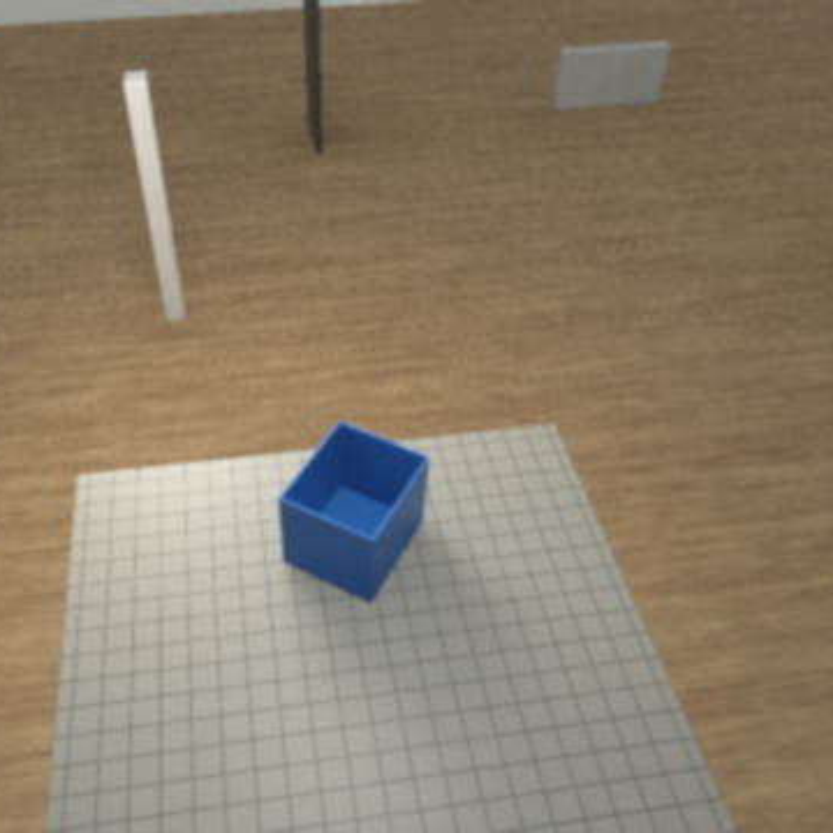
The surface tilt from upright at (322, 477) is 0 deg.
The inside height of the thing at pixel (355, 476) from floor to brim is 13.6 cm.
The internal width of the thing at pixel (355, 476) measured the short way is 13.2 cm.
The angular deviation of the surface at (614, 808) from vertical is 90 deg.
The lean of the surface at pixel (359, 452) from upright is 0 deg.
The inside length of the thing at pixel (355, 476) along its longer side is 15.4 cm.
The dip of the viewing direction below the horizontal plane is 45 deg.
